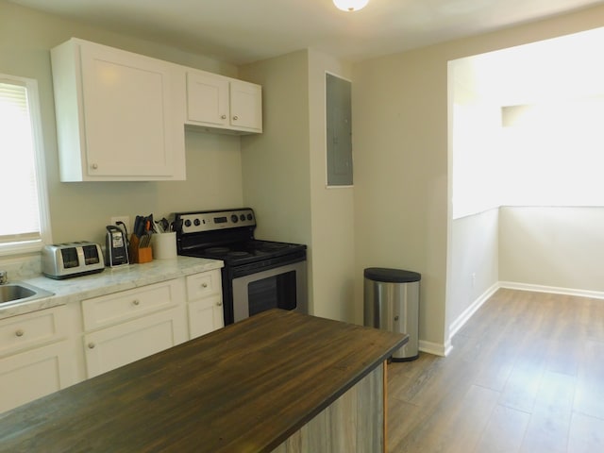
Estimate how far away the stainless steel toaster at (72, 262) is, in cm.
218.4
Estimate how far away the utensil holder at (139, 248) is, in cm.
256.1
